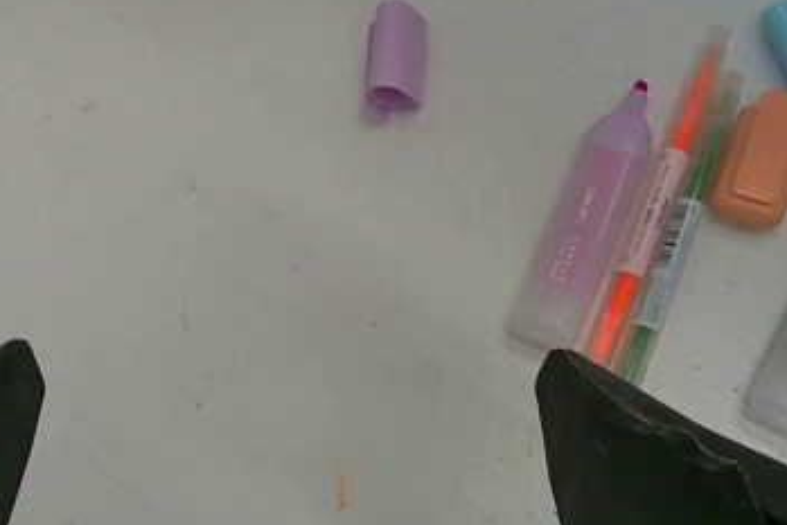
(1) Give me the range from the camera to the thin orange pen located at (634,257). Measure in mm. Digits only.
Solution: 300
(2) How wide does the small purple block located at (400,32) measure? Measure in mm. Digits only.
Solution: 23
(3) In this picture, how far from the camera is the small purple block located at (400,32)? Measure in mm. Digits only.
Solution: 337
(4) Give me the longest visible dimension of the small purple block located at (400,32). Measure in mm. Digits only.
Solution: 42
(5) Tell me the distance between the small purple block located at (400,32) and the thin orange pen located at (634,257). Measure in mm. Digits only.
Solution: 122
